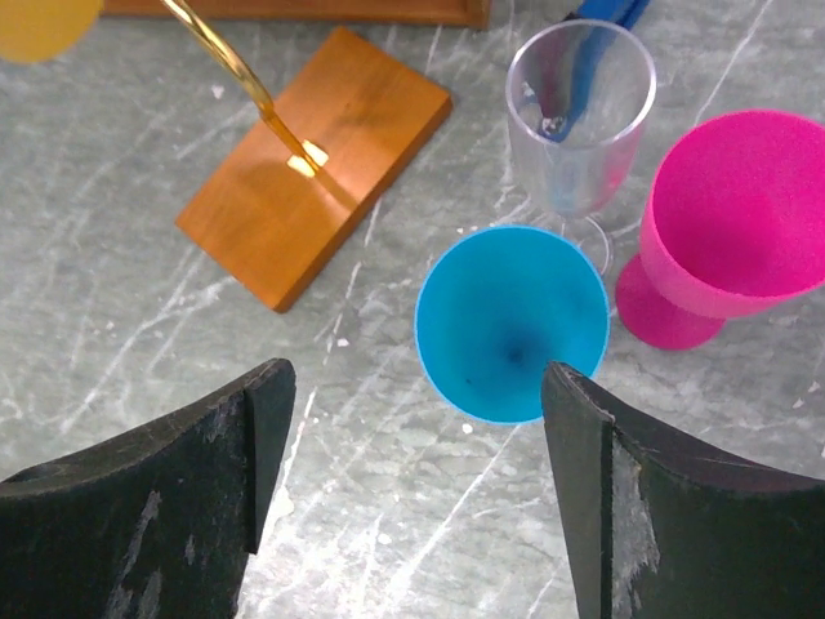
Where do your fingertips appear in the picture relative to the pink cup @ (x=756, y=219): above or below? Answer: In the picture, the fingertips are below the pink cup @ (x=756, y=219).
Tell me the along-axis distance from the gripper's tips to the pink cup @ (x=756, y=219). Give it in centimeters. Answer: About 13.8cm along the axis.
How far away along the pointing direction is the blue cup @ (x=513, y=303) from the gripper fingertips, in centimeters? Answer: 11.3cm more.
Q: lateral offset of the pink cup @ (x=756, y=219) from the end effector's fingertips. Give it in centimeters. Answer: About 16.9cm to the right, I think.
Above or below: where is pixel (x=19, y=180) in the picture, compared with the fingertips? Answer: In the picture, pixel (x=19, y=180) is above the fingertips.
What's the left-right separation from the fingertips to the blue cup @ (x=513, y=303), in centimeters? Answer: Roughly 4.6cm to the right for the blue cup @ (x=513, y=303).
